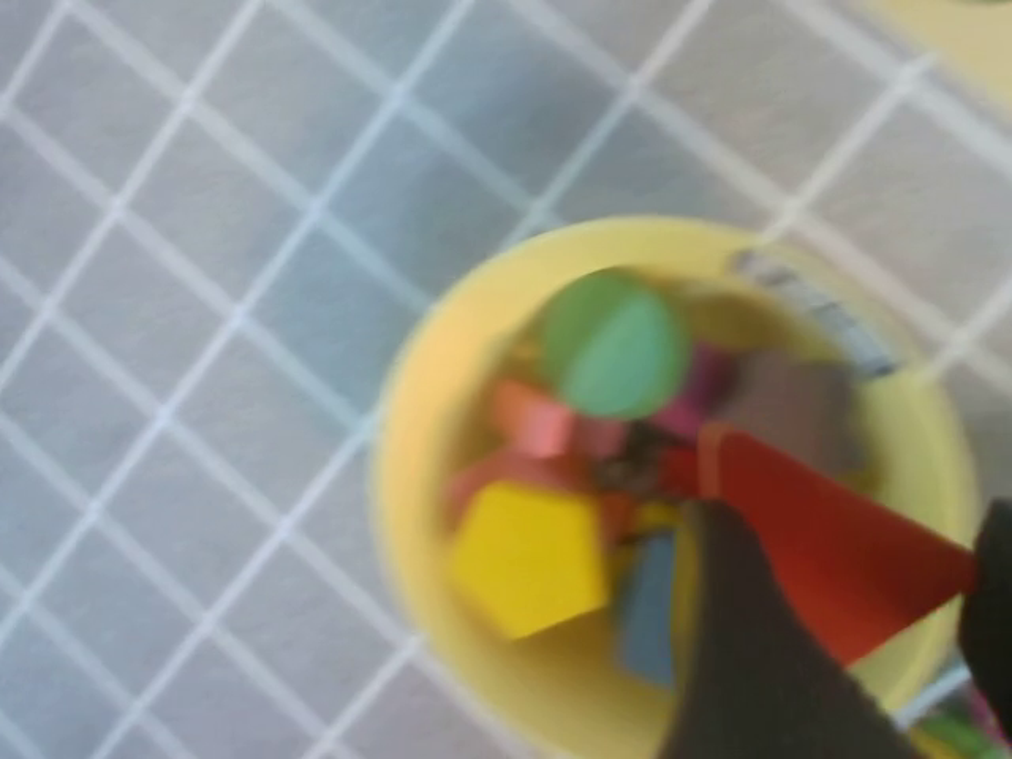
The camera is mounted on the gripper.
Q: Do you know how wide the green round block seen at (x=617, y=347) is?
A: 0.036 m
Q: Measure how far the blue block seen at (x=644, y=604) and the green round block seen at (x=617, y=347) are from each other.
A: 0.057 m
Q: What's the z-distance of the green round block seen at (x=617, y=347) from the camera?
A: 0.212 m
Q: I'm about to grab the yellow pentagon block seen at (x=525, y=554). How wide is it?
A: 0.034 m
